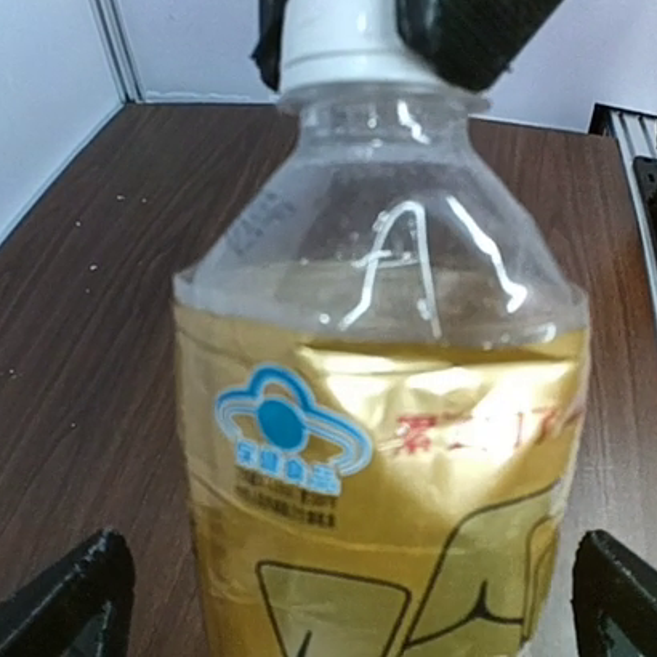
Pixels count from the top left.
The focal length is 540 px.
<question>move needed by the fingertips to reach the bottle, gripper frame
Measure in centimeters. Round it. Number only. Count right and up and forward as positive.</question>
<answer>0, 6, -1</answer>
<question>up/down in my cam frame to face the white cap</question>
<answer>up</answer>
